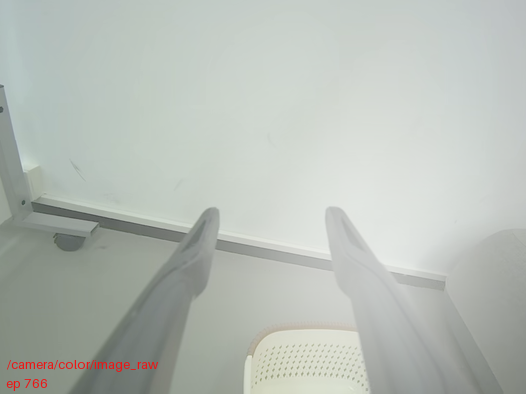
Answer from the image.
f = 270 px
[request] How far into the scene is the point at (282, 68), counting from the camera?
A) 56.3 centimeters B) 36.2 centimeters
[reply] A
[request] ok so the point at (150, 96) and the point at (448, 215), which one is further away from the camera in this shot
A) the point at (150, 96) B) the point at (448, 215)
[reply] B
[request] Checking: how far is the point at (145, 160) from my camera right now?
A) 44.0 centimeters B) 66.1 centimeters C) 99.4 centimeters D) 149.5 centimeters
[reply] B
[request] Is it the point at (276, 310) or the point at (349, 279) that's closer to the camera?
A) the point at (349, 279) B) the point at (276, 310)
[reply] A
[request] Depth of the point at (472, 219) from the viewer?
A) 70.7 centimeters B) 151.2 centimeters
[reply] A
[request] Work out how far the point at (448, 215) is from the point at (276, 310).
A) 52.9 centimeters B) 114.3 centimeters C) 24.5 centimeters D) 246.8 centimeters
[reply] A
